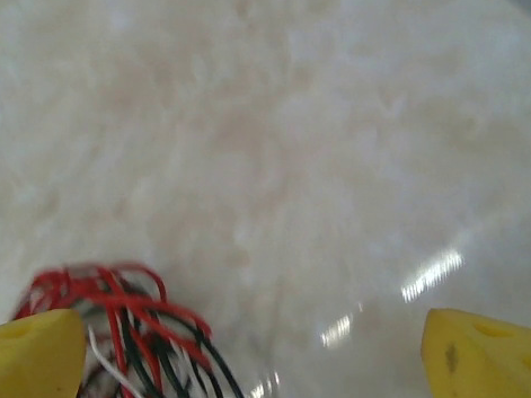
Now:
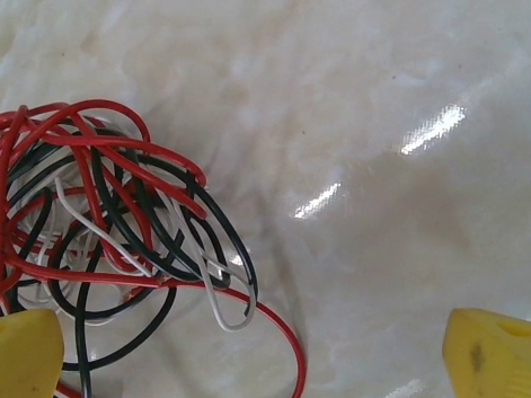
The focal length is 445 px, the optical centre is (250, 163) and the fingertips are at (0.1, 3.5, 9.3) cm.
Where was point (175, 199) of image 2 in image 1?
[186, 350]
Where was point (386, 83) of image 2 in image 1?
[359, 252]
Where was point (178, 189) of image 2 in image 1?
[188, 341]
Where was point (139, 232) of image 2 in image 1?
[153, 379]
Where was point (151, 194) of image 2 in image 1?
[166, 345]
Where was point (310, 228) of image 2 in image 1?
[300, 377]
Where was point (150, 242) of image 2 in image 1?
[161, 389]
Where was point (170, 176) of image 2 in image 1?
[181, 327]
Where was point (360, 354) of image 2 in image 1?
out of view
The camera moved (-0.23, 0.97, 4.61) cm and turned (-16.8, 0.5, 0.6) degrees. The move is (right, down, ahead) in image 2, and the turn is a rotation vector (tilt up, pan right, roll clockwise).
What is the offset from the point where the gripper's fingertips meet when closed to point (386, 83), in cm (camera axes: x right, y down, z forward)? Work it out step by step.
Same point in image 1: (359, 252)
Lens distortion: small
With the camera's turn undone = (359, 252) rotated by (16.8, -0.5, -0.6) degrees = (354, 119)
Parallax in y = 119 − 83 = 36 px
Pixels from centre = 119 − 163 = -44 px
Depth = (focal length × move down − pixels from centre × move ahead) ÷ parallax = (445 × 0.97 − (-44) × 4.61) ÷ 36 = (431.65 − (-202.84)) ÷ 36 = 634.49 ÷ 36 = 17.6 cm
Right of the camera = (x − centre x) × depth ÷ focal length = (386 − 250) × 17.6 ÷ 445 = 5.4 cm
Down from the camera = (y − centre y) × depth ÷ focal length = (83 − 163) × 17.6 ÷ 445 = -3.2 cm
From the fingertips = (right, down, depth) − fingertips = (5.4, -3.2, 17.6) − (0.1, 3.5, 9.3) = (5.3, -6.7, 8.3) cm
Between the fingers? no
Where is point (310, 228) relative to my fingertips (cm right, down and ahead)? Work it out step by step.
Same point in image 1: (300, 377)
Lens distortion: small
With the camera's turn undone = (300, 377) rotated by (16.8, -0.5, -0.6) degrees = (293, 232)
Parallax in x = 293 − 310 = -17 px
Pixels from centre = 293 − 250 = 43 px
Depth = (focal length × move right − pixels from centre × move ahead) ÷ parallax = (445 × (-0.23) − 43 × 4.61) ÷ (-17) = (-102.35 − 198.23) ÷ (-17) = -300.58 ÷ (-17) = 17.7 cm
Right of the camera = (x − centre x) × depth ÷ focal length = (310 − 250) × 17.7 ÷ 445 = 2.4 cm
Down from the camera = (y − centre y) × depth ÷ focal length = (228 − 163) × 17.7 ÷ 445 = 2.6 cm
From the fingertips = (right, down, depth) − fingertips = (2.4, 2.6, 17.7) − (0.1, 3.5, 9.3) = (2.3, -0.9, 8.4) cm
Between the fingers? no
